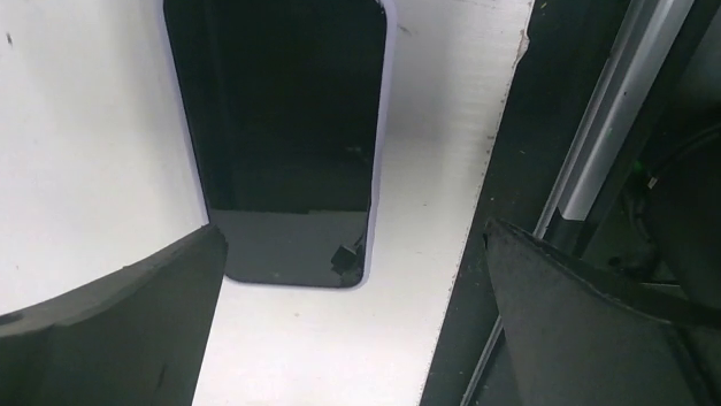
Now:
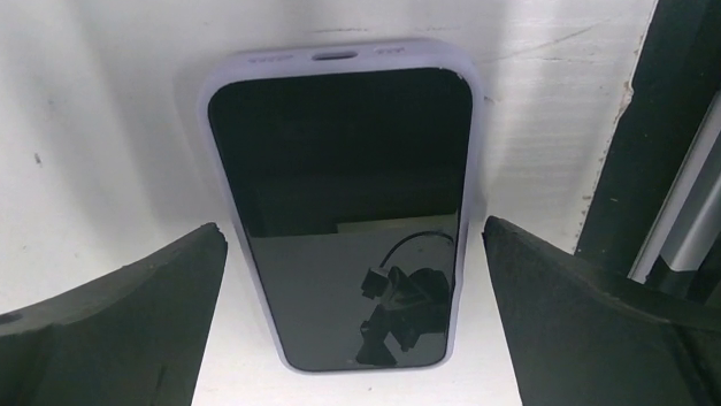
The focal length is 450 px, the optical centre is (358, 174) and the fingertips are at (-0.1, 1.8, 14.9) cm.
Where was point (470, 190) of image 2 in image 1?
[384, 114]
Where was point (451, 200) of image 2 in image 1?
[368, 120]
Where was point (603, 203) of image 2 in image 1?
[506, 145]
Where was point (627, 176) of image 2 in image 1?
[526, 122]
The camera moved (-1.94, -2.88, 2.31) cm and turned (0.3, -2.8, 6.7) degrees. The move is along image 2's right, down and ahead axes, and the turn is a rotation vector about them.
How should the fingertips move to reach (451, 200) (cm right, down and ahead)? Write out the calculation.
Same point in image 1: (368, 120)
Lens distortion: small
Without the rotation = (368, 120) rotated by (-0.3, 2.8, -6.7) degrees = (384, 120)
Parallax in y = 120 - 200 = -80 px
Pixels from centre = 120 - 174 = -54 px
Depth = (focal length * move down - pixels from centre * move ahead) / parallax = (450 * (-2.88) - (-54) * 2.31) / (-80) = (-1296 - (-124.74)) / (-80) = -1171.26 / (-80) = 14.6 cm
Right of the camera = (x - centre x) * depth / focal length = (451 - 358) * 14.6 / 450 = 3.0 cm
Down from the camera = (y - centre y) * depth / focal length = (200 - 174) * 14.6 / 450 = 0.8 cm
From the fingertips = (right, down, depth) - fingertips = (3.0, 0.8, 14.6) - (-0.1, 1.8, 14.9) = (3.1, -1.0, -0.3) cm
Would the fingertips close on that exact spot? maybe
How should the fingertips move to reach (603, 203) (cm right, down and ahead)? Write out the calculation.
Same point in image 1: (506, 145)
Lens distortion: small
Without the rotation = (506, 145) rotated by (-0.3, 2.8, -6.7) degrees = (526, 128)
Parallax in x = 526 - 603 = -77 px
Pixels from centre = 526 - 358 = 168 px
Depth = (focal length * move right - pixels from centre * move ahead) / parallax = (450 * (-1.94) - 168 * 2.31) / (-77) = (-873 - 388.08) / (-77) = -1261.08 / (-77) = 16.4 cm
Right of the camera = (x - centre x) * depth / focal length = (603 - 358) * 16.4 / 450 = 8.9 cm
Down from the camera = (y - centre y) * depth / focal length = (203 - 174) * 16.4 / 450 = 1.1 cm
From the fingertips = (right, down, depth) - fingertips = (8.9, 1.1, 16.4) - (-0.1, 1.8, 14.9) = (9.0, -0.7, 1.5) cm
Would the fingertips close on that exact spot? no
